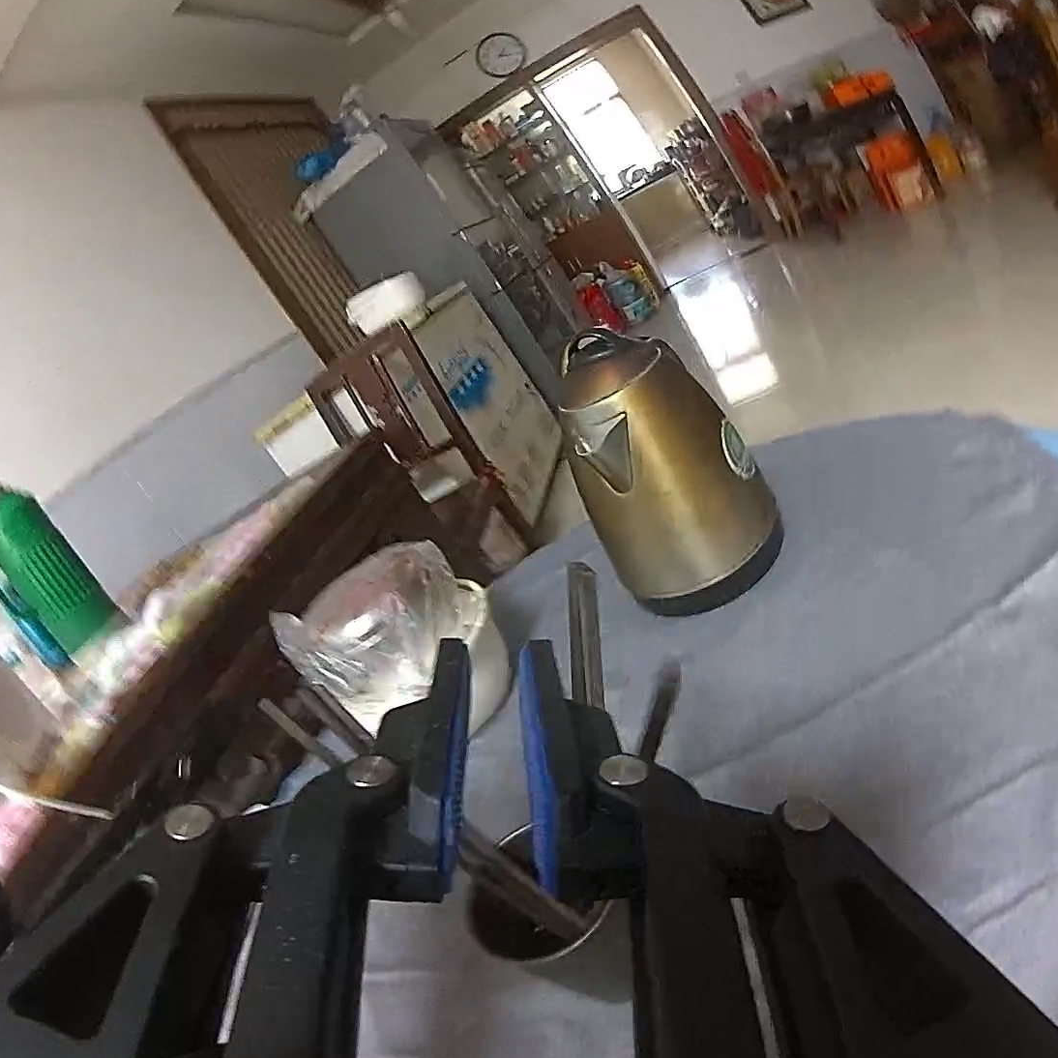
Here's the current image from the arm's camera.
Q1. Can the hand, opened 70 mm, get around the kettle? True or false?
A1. False

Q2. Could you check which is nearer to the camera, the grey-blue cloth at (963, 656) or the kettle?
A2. The grey-blue cloth

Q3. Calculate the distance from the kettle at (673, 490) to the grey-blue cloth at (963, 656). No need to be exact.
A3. 246 mm

